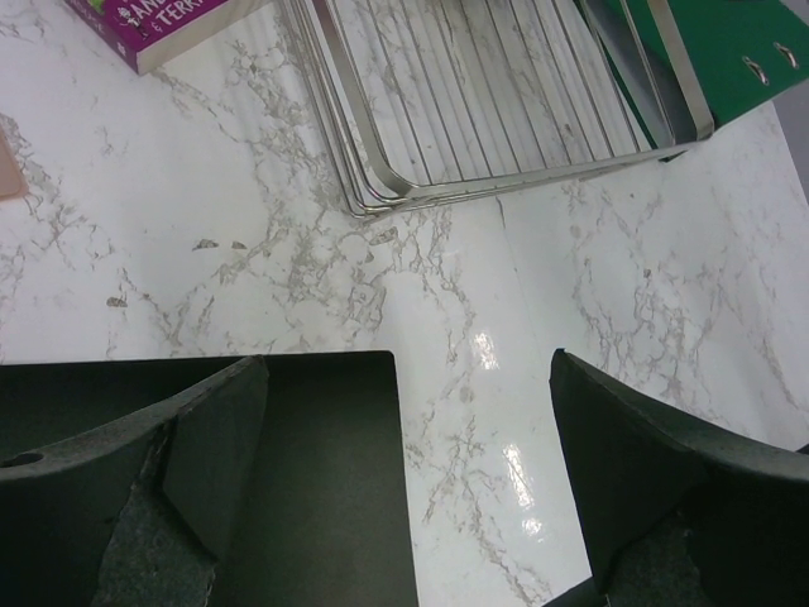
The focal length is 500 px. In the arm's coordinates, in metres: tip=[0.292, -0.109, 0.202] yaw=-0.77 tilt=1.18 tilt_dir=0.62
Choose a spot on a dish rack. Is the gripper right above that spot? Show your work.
Dish rack: pixel (450, 100)
Spot straight below the gripper: (288, 406)
Error right in the picture ≈ 0.120 m
Error up in the picture ≈ 0.264 m
Picture right, in the arm's axes = (cos(yaw), sin(yaw)) = (cos(-0.77), sin(-0.77)) = (0.718, -0.696)
Picture up, in the arm's axes = (-sin(yaw), cos(yaw)) = (0.696, 0.718)
Move = error right × picture right + error up × picture up = 0.120 × (0.718, -0.696) + 0.264 × (0.696, 0.718) = (0.270, 0.106) m
Target = tip + move = (0.292, -0.109) + (0.270, 0.106) = (0.562, -0.003) m
Distance to move = √(0.270² + 0.106²) = 0.290 m
Lined up (within 0.02 m)? 0.290 ≥ 0.02, so no
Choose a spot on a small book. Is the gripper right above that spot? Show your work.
Small book: pixel (147, 32)
Spot straight below the gripper: (288, 406)
Error right in the picture ≈ -0.109 m
Error up in the picture ≈ 0.223 m
Picture right, in the arm's axes = (cos(yaw), sin(yaw)) = (cos(-0.77), sin(-0.77)) = (0.718, -0.696)
Picture up, in the arm's axes = (-sin(yaw), cos(yaw)) = (0.696, 0.718)
Move = error right × picture right + error up × picture up = -0.109 × (0.718, -0.696) + 0.223 × (0.696, 0.718) = (0.077, 0.236) m
Target = tip + move = (0.292, -0.109) + (0.077, 0.236) = (0.369, 0.127) m
Distance to move = √(0.077² + 0.236²) = 0.248 m
Lined up (within 0.02 m)? 0.248 ≥ 0.02, so no
